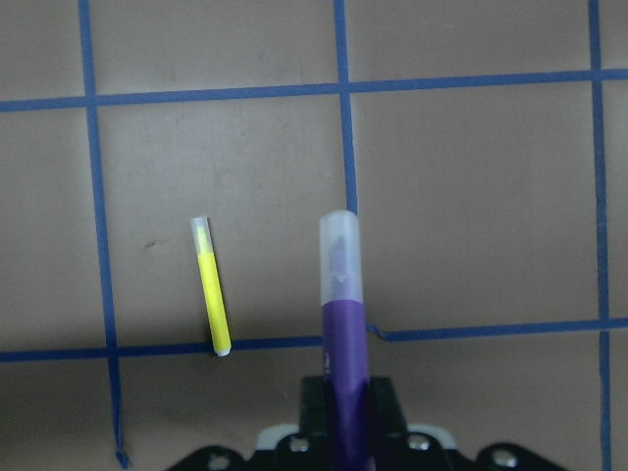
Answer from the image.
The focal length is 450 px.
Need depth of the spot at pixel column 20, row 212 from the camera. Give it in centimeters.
43.0 cm.
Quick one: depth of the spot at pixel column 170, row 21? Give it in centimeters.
42.5 cm.
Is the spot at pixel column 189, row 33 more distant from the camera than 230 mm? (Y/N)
Y.
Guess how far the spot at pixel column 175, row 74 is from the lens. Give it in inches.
16.8 in.
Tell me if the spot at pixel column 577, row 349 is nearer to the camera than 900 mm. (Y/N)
Y.
